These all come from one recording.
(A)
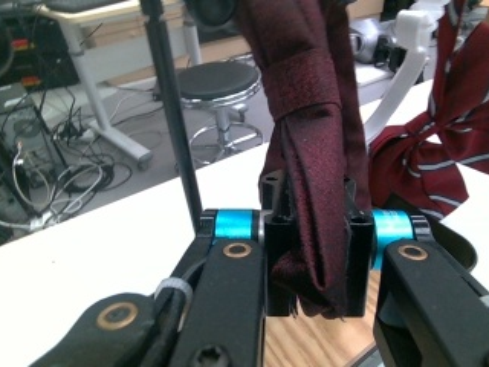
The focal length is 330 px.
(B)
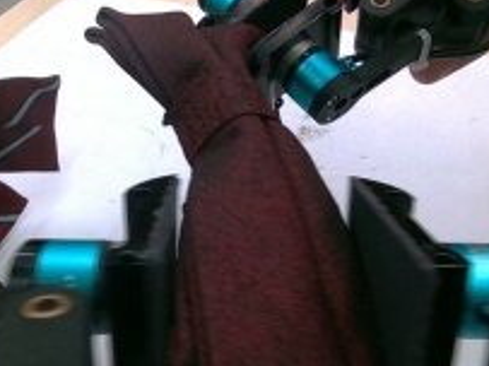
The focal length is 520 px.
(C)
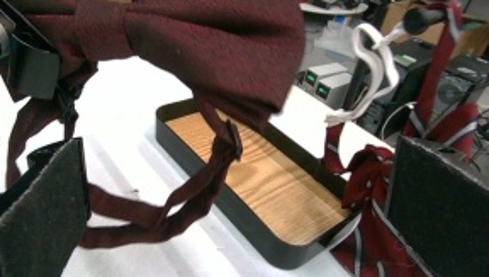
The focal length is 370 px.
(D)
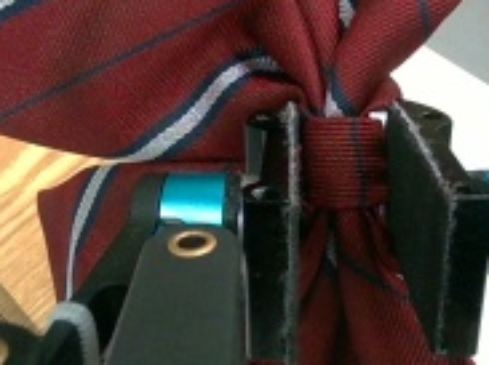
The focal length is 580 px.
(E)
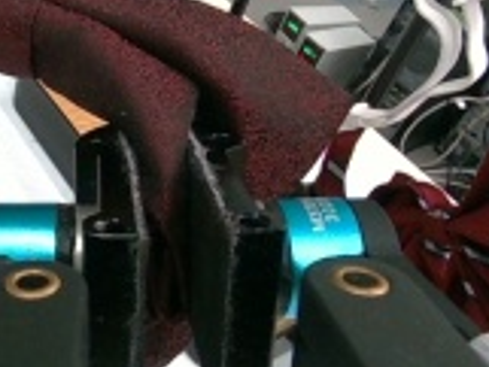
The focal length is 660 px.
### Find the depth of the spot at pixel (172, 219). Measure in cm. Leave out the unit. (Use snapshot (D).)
8

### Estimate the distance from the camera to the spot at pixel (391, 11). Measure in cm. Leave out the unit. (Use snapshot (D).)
11

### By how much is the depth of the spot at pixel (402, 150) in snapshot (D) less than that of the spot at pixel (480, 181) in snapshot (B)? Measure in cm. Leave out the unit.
27

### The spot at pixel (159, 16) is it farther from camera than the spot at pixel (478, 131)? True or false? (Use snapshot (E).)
False.

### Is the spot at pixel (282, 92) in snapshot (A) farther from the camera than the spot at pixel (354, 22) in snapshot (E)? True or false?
False.

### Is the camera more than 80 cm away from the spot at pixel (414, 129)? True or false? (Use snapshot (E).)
True.

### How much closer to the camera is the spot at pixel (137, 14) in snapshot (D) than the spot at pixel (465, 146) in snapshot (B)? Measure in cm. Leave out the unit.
28

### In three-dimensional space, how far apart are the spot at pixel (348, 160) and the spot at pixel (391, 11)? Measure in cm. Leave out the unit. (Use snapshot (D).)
3

